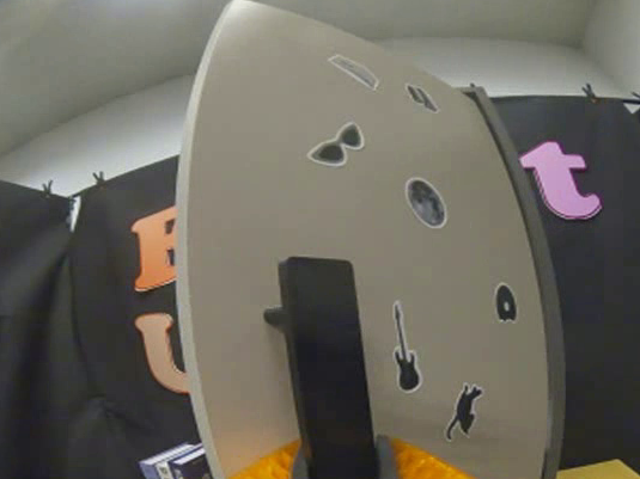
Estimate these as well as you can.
Prompt: camera to the point at 565,134 distance pls
[centimeters] Return JSON.
Response: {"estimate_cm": 93.0}

Prompt: What is the distance between the camera and the point at 621,226? [centimeters] Return JSON.
Response: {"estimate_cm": 81.2}

Prompt: camera to the point at 146,209 distance pls
[centimeters] Return JSON.
Response: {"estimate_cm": 123.8}

Prompt: The point at 111,216 is how far from the camera? [centimeters] Return JSON.
Response: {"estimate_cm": 129.1}

